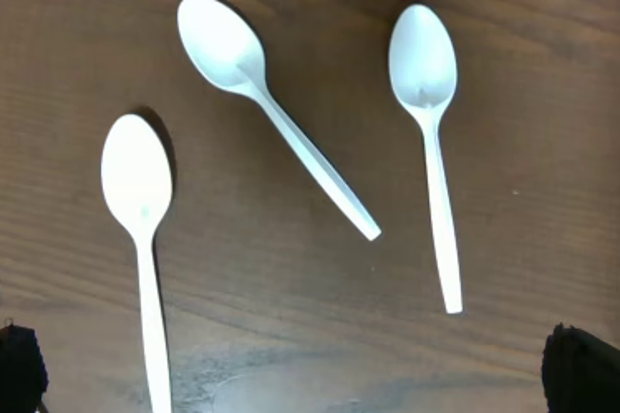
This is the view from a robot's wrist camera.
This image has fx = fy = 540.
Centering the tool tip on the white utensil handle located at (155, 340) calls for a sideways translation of 7.0 cm to the left.
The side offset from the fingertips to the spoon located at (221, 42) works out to 3.6 cm to the left.
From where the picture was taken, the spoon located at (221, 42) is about 30.3 cm away.
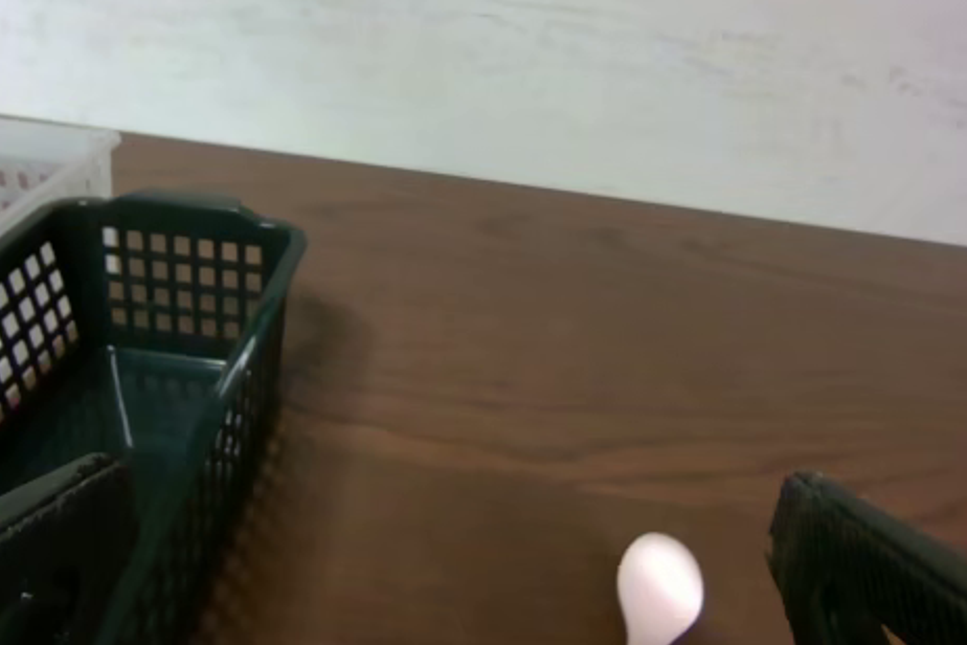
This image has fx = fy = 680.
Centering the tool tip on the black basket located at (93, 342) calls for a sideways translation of 18.5 cm to the left.
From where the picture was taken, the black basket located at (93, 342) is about 35.0 cm away.
